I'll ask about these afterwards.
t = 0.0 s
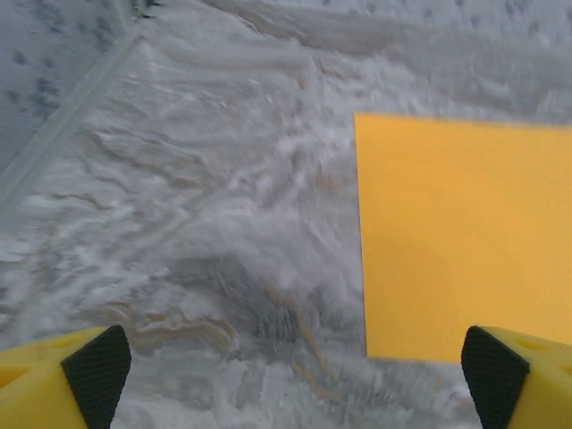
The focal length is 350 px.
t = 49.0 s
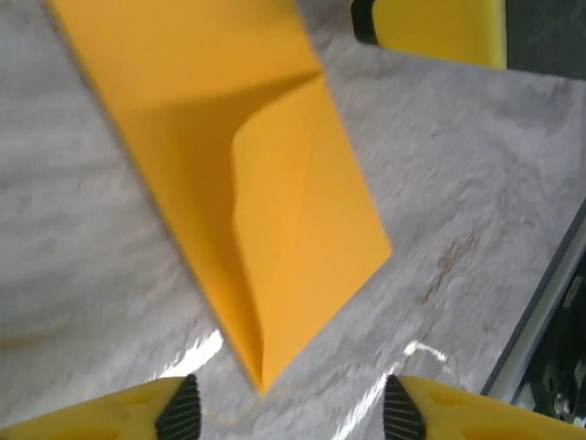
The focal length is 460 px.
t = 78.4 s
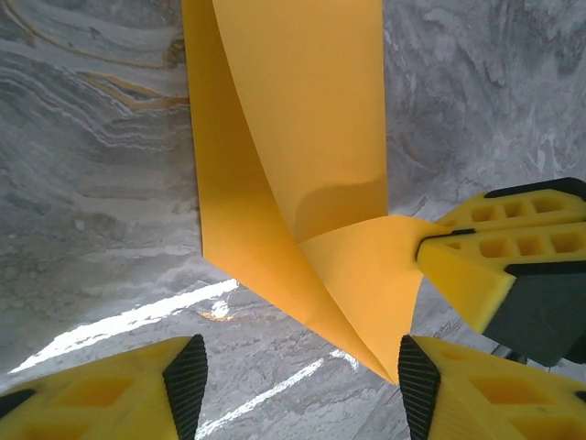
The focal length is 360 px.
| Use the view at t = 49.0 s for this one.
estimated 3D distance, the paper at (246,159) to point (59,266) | 7.1 cm. |
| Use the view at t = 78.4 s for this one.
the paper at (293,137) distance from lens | 14.1 cm. |
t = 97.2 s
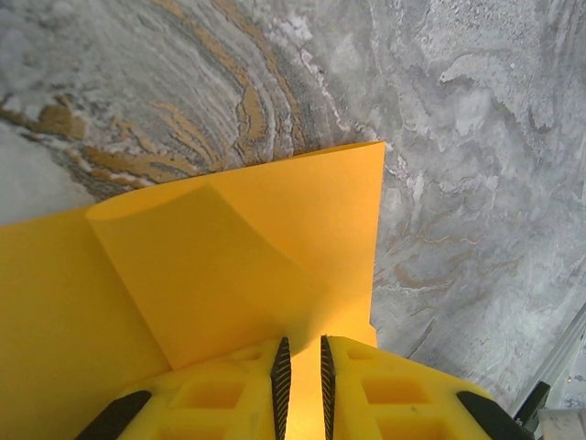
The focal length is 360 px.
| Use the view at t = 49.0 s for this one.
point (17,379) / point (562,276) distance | 38.4 cm. |
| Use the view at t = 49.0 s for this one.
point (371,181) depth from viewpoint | 21.1 cm. |
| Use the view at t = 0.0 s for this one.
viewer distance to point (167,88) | 30.1 cm. |
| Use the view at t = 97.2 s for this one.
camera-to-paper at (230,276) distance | 7.4 cm. |
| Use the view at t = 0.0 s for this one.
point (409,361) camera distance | 18.2 cm. |
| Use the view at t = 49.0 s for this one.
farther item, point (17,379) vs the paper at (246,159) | The paper at (246,159). |
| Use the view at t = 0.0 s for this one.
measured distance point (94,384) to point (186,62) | 30.7 cm. |
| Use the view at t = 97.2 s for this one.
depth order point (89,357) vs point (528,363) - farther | Point (528,363). |
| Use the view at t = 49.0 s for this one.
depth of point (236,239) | 15.8 cm. |
